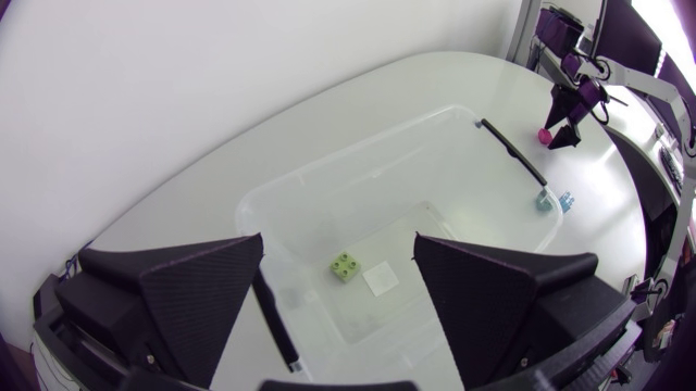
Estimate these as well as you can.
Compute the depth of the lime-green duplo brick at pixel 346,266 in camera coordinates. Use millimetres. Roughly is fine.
319 millimeters
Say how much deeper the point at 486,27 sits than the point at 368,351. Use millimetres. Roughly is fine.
571 millimeters
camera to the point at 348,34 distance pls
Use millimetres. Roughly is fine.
517 millimeters
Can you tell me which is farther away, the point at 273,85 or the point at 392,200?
the point at 273,85
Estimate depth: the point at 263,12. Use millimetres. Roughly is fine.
371 millimeters
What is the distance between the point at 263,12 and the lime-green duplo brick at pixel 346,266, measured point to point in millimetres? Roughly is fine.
457 millimeters
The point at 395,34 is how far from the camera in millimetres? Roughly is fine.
595 millimeters
